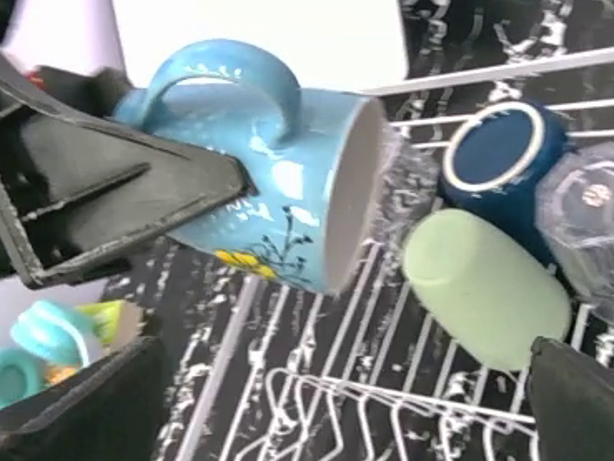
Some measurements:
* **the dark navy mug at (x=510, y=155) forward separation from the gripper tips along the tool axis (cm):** 24
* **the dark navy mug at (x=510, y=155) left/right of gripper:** right
